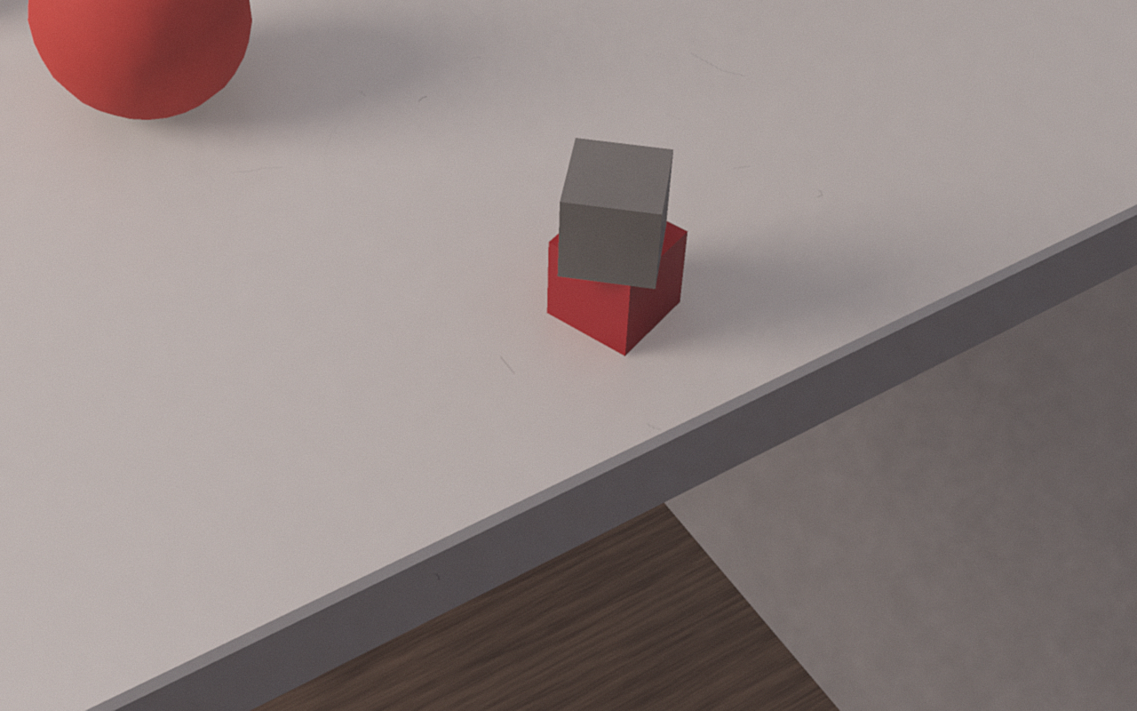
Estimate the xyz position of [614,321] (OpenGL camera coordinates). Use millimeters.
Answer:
(12, 9, -417)

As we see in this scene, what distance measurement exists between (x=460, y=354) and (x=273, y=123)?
11.5 centimetres

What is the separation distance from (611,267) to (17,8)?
25.1cm

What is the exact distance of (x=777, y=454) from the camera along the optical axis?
1193 mm

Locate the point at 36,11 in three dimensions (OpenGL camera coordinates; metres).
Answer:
(-0.154, 0.099, -0.454)

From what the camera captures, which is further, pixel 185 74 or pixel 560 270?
pixel 185 74

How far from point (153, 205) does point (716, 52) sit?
0.189 m

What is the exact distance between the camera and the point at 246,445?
1.308 ft

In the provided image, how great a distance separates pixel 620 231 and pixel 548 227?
7.0cm

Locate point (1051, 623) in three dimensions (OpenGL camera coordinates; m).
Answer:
(0.299, -0.166, -0.974)

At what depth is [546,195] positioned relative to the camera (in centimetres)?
46.8

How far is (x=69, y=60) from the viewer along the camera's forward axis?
0.453m

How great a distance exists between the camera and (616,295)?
16.15 inches

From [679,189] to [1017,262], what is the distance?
3.97 inches

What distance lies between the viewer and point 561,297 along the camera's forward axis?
0.425 meters

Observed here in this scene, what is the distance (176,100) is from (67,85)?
3.2cm

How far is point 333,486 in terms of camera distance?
0.390 m

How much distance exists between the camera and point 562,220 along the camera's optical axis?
392 mm

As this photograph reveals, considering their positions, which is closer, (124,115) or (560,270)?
(560,270)

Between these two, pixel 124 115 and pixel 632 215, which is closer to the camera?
pixel 632 215

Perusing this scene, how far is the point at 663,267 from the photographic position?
417 millimetres
